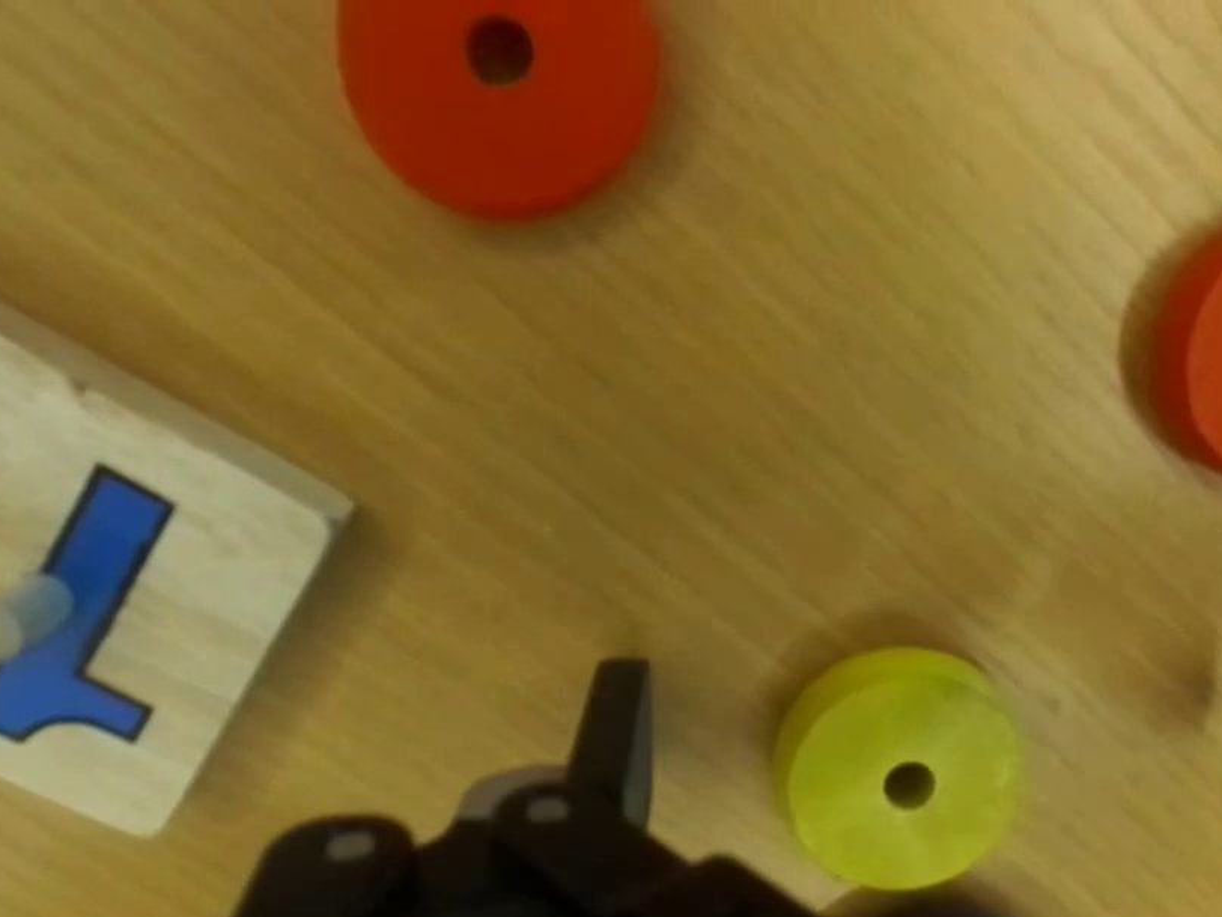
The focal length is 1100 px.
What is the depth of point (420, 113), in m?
0.127
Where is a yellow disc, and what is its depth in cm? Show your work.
Position in the image: (894, 743)
Opposite edges: (777, 788), (1022, 751)
Apparent span = √((1022 - 777)² + (788 - 751)²) = 248 px
Actual span ≈ 3.6 cm
Distance = focal length · actual span / apparent span = 1100 · 3.6 / 248 = 16.0 cm
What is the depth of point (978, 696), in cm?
15.8
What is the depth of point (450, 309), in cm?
14.3
